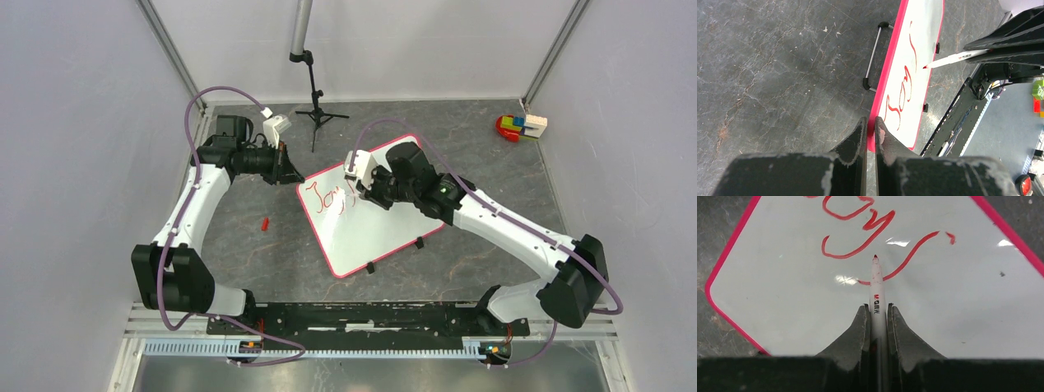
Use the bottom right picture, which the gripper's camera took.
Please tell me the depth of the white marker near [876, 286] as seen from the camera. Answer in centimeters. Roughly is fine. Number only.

16

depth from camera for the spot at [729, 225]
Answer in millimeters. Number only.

325

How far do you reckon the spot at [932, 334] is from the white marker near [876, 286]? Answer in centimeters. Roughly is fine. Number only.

9

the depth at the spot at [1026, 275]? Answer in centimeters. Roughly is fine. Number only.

17

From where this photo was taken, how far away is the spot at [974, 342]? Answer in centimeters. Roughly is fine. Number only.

21

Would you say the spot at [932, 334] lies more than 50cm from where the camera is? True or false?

false

